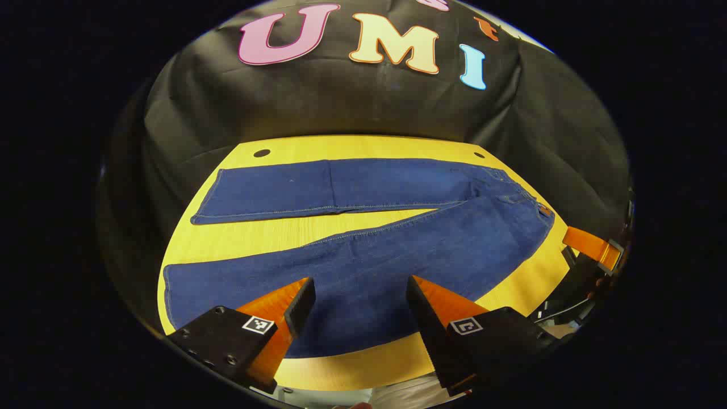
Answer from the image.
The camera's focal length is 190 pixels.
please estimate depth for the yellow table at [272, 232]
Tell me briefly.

Its depth is about 21.8 cm.

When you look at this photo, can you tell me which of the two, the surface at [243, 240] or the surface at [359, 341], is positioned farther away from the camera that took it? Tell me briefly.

That would be the surface at [243, 240].

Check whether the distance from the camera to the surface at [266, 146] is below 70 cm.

yes

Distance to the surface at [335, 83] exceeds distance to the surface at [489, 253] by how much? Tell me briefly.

Estimated 19.3 cm.

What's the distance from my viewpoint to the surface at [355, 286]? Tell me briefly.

16.2 cm or so.

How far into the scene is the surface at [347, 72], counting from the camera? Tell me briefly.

Roughly 37.2 cm from the viewpoint.

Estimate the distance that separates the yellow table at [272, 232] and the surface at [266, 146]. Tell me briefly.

About 38.1 cm, straight-line.

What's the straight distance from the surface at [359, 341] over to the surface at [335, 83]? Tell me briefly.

Close to 60.5 cm.

